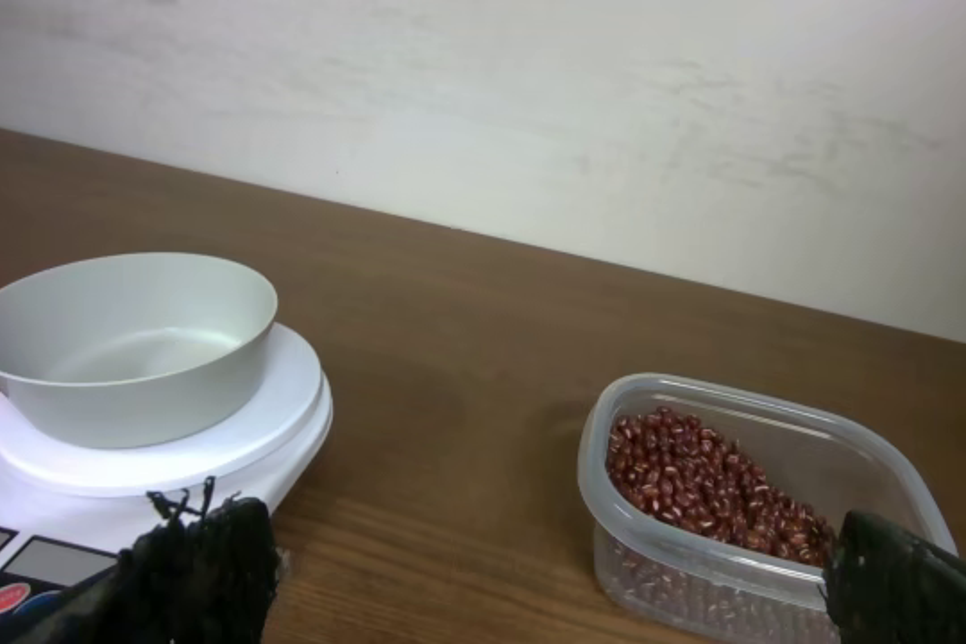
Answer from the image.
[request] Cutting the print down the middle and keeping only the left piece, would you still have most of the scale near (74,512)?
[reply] yes
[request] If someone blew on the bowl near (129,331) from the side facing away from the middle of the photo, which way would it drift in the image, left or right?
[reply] right
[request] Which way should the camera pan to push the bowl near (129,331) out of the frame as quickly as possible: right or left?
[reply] right
